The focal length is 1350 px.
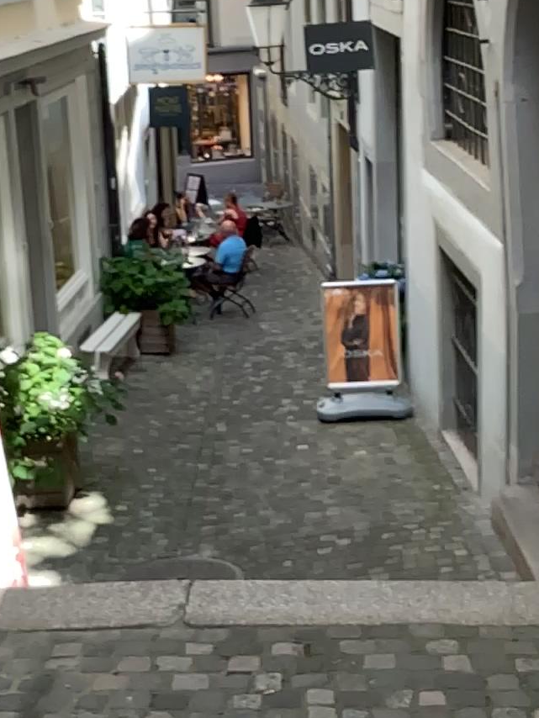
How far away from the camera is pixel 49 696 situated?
3569 mm

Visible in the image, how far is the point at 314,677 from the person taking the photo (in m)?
3.65

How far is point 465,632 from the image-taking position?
3.92m

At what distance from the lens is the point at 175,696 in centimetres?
355
